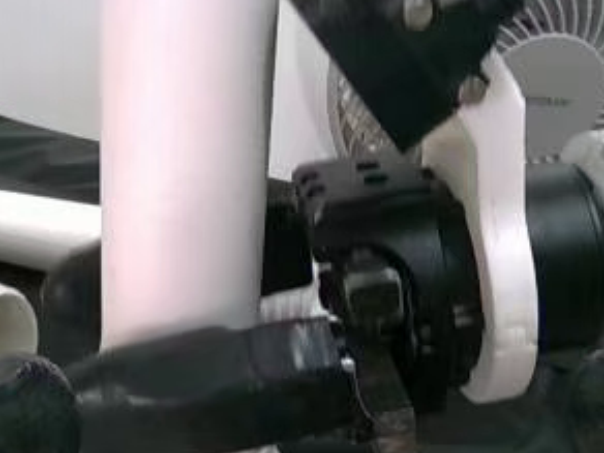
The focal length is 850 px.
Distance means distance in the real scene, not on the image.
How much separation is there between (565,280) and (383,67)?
0.220 ft

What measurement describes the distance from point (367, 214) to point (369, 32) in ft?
0.140

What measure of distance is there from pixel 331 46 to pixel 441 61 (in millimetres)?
22

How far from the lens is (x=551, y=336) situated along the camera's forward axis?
20.2cm

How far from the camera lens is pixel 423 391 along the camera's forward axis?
19.7cm

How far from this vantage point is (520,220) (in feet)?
0.604

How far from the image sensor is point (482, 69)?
0.176 m

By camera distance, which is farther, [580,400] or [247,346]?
[247,346]

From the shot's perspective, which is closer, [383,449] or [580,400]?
[580,400]

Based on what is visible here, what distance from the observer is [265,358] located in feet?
0.584

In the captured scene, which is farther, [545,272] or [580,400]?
[545,272]

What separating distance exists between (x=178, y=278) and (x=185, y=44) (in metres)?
0.049

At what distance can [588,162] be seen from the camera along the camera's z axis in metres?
0.206

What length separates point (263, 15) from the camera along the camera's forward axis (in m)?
0.178

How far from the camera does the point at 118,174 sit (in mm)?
183

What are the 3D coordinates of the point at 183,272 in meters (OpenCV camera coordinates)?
(-0.026, 0.010, 0.183)

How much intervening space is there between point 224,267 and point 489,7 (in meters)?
0.076

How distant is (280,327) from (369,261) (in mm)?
25

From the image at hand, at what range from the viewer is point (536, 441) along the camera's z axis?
0.997 ft

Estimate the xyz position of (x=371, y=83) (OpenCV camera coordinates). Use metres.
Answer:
(0.014, -0.028, 0.173)

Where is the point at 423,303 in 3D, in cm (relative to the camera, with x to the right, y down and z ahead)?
(2.7, 1.7, 18.8)
